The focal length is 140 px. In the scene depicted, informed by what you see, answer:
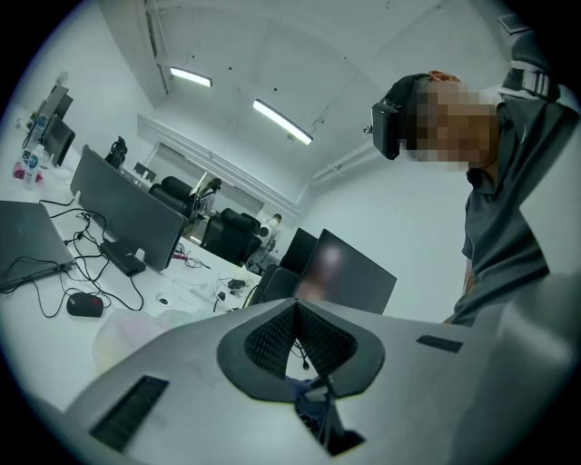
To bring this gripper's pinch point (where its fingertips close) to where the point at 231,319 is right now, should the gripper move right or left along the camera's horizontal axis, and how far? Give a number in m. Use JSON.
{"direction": "left", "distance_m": 0.045}

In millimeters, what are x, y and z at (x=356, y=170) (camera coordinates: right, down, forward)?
(1247, -1207, 2406)

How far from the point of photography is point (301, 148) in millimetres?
2739

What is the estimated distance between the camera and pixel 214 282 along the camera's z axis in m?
0.468

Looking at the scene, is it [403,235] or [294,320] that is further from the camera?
[403,235]

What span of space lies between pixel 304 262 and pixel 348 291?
25.7 cm

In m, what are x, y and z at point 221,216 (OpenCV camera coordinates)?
(-0.784, -0.172, 1.423)

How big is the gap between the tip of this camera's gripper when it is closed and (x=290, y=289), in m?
0.482

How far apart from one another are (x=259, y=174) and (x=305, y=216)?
1.491m

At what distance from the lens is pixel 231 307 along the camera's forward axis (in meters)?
0.481

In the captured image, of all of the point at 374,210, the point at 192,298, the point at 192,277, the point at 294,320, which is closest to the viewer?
the point at 294,320

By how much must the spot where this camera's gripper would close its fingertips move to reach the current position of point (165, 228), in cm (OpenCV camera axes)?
(-45.6, -6.6, 27.3)

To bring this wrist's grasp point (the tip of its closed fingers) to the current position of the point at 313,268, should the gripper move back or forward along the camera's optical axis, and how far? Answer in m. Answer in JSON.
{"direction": "forward", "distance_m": 0.351}

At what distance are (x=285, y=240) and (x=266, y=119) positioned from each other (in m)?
2.780

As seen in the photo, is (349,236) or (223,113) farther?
(223,113)

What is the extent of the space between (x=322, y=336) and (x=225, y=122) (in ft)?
12.793

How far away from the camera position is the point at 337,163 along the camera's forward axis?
226.1 cm

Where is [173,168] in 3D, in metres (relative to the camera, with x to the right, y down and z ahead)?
(-2.982, -1.602, 2.629)

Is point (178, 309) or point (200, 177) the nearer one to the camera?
point (178, 309)

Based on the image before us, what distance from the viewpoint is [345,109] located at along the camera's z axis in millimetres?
1634

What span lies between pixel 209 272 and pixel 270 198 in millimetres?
2717

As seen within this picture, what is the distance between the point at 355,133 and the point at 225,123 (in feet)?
9.248

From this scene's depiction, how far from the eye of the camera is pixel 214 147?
2.557 m

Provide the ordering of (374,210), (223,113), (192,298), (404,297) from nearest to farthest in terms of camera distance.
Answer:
(192,298), (404,297), (374,210), (223,113)

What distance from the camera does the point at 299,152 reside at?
2847 millimetres

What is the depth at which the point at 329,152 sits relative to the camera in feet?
8.350

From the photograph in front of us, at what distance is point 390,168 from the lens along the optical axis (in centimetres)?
162.6
